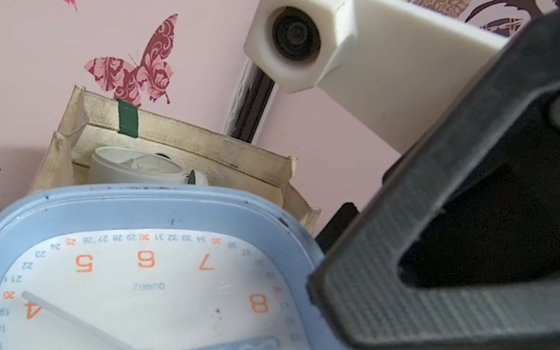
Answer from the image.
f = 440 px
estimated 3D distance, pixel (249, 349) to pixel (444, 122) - 6.2 cm
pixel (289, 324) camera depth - 11.2 cm
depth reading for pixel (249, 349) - 10.4 cm
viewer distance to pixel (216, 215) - 12.3 cm
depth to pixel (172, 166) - 45.5 cm
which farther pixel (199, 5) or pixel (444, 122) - Pixel (199, 5)
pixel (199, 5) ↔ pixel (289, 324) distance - 70.5 cm
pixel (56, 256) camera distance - 10.2 cm
